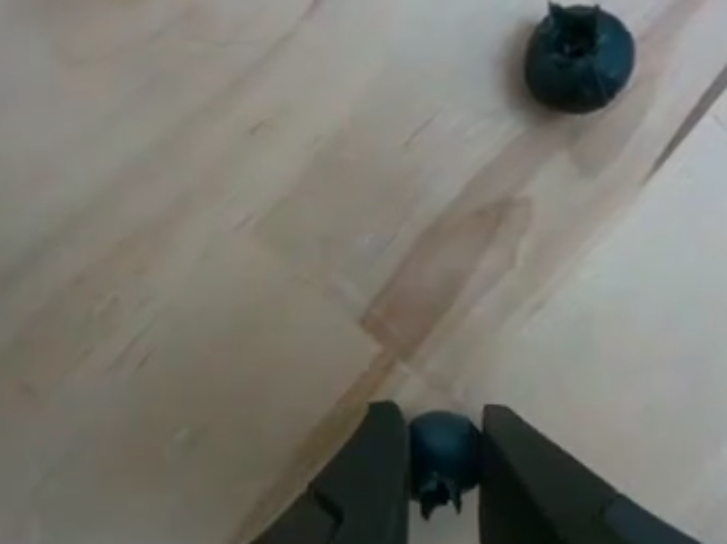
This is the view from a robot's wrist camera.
What's the camera depth reading for the dark berry at (437, 456), in cm?
approx. 10.3cm
Calculate the distance from the spot at (117, 284) to the dark berry at (437, 456). (Unit: cm)
approx. 5.8cm
the camera and the spot at (647, 363) less than 10cm apart?
no
Compute the depth of the spot at (335, 288) in camera coordinates. (Unit: cm)
approx. 11.8cm
Determine the distance from the spot at (43, 335) to the spot at (335, 288). (Unit: cm)
approx. 4.8cm
